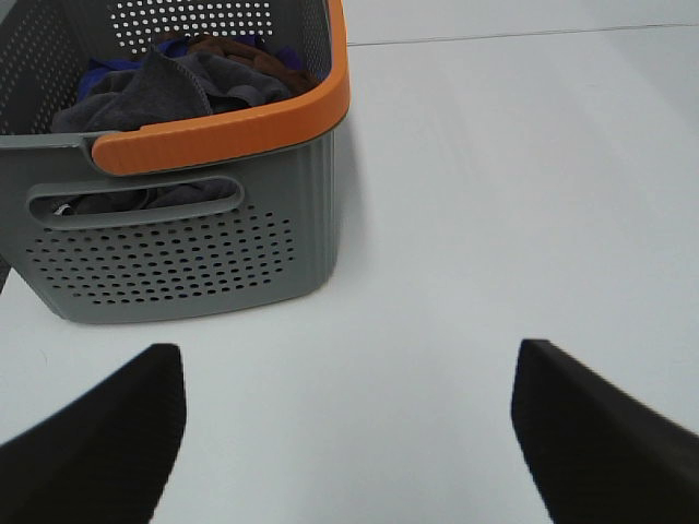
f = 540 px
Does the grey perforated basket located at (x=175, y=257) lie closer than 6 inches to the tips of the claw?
Nope.
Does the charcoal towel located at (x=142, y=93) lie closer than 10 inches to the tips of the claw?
Nope.
